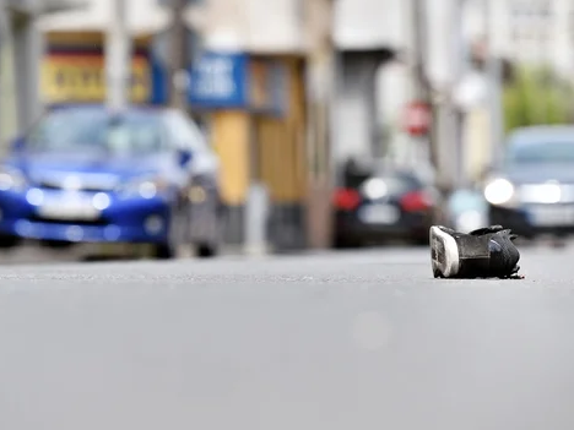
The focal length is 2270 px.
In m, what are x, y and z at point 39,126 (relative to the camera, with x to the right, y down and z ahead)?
(-2.47, -0.88, 22.62)

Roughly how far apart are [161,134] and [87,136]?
76 centimetres

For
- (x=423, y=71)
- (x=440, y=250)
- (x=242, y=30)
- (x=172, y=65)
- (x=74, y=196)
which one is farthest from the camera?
(x=423, y=71)

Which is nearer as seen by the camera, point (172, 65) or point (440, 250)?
point (440, 250)

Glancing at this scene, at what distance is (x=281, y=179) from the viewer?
4954 cm

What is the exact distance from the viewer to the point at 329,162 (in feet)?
184

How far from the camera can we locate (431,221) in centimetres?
3983

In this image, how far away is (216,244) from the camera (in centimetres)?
2492

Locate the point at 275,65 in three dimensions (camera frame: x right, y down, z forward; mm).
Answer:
(-245, -3146, 47638)

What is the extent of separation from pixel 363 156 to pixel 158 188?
38915 millimetres

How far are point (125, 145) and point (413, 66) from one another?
43249 mm

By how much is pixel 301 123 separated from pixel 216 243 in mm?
27382

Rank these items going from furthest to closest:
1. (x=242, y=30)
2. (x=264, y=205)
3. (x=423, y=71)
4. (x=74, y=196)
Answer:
1. (x=423, y=71)
2. (x=242, y=30)
3. (x=264, y=205)
4. (x=74, y=196)

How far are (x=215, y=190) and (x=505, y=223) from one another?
486 cm

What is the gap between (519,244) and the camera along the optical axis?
32.6 m

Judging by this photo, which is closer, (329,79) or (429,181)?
(429,181)

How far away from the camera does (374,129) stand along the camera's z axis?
62.7 meters

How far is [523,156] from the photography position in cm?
2930

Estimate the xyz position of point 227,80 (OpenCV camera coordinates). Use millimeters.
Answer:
(-1119, -2537, 42600)

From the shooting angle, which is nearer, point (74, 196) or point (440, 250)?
point (440, 250)

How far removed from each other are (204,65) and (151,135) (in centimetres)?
1942

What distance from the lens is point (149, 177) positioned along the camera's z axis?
21229 millimetres

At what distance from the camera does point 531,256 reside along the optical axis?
820 inches
